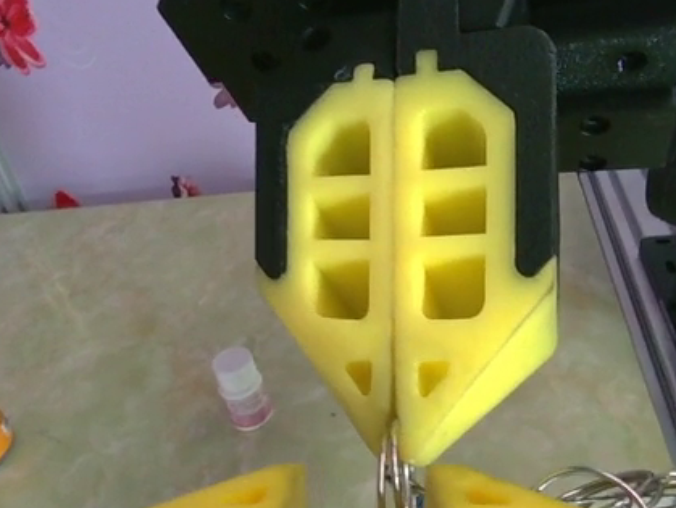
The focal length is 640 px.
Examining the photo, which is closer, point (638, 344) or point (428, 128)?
point (428, 128)

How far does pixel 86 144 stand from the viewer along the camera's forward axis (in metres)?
0.80

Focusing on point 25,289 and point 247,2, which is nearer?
point 247,2

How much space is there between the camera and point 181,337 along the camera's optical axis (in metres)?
0.52

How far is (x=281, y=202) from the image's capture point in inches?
4.42

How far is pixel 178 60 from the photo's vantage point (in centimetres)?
72.2

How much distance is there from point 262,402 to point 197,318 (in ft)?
0.49

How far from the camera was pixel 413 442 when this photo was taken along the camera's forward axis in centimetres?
10.0

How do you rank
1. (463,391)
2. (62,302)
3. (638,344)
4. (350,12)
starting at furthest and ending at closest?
1. (62,302)
2. (638,344)
3. (350,12)
4. (463,391)

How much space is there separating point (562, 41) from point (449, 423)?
0.08m

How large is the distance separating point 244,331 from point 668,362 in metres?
0.31

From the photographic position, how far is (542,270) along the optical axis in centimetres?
9.7

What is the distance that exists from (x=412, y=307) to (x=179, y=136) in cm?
72.0

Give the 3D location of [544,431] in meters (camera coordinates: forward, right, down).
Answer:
(0.373, 0.123, 0.106)

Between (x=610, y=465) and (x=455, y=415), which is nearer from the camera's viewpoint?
(x=455, y=415)

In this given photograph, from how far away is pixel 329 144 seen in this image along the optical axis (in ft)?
0.37

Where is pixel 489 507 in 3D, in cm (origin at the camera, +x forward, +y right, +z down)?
(7.5, 1.8, 3.0)

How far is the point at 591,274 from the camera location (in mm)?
491

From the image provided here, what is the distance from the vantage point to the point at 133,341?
52.8 cm

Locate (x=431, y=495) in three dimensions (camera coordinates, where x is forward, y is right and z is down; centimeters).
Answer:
(8.4, 1.3, 3.2)

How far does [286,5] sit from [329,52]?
14mm

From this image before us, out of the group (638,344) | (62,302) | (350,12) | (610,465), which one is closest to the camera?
(350,12)

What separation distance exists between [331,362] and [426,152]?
0.04 metres
